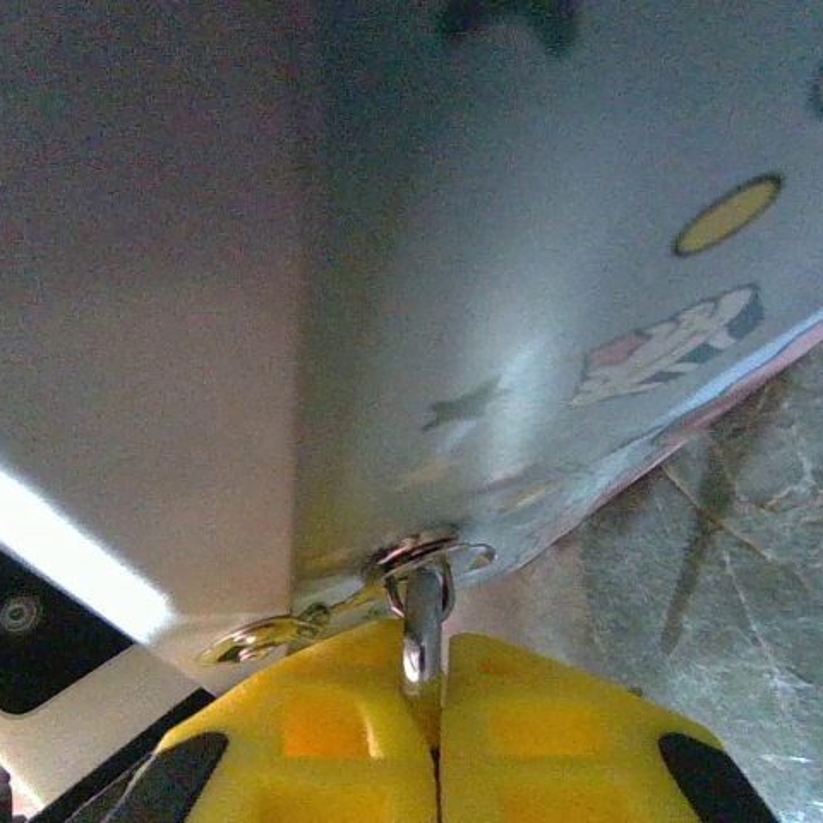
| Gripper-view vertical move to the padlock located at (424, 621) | up |
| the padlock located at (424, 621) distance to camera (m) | 0.082 |
